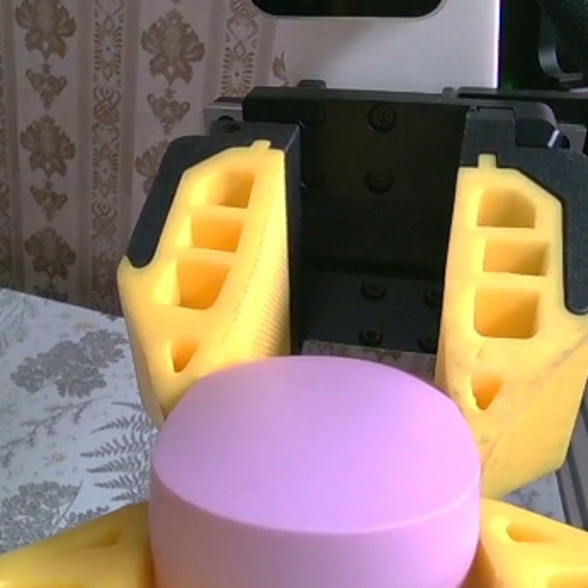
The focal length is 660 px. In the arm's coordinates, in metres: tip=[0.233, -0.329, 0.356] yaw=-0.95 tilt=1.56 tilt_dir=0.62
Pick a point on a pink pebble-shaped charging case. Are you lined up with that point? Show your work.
Pink pebble-shaped charging case: pixel (316, 478)
Spot straight below the gripper: (314, 533)
Offset right in the picture ≈ -0.003 m
Offset up in the picture ≈ -0.013 m (measured in the arm's xy plane; from this camera angle, the point appears above the landing spot)
Picture right, in the arm's axes = (cos(yaw), sin(yaw)) = (cos(-0.95), sin(-0.95)) = (0.582, -0.813)
Picture up, in the arm's axes = (-sin(yaw), cos(yaw)) = (0.813, 0.582)
Move = offset right · picture right + offset up · picture up = -0.003 · (0.582, -0.813) + (-0.013) · (0.813, 0.582) = (-0.012, -0.005) m
Goal = tip + move = (0.233, -0.329) + (-0.012, -0.005) = (0.221, -0.334) m
Distance to move = √((-0.012)² + (-0.005)²) = 0.013 m
Lined up (within 0.02 m)? 0.013 < 0.02, so yes
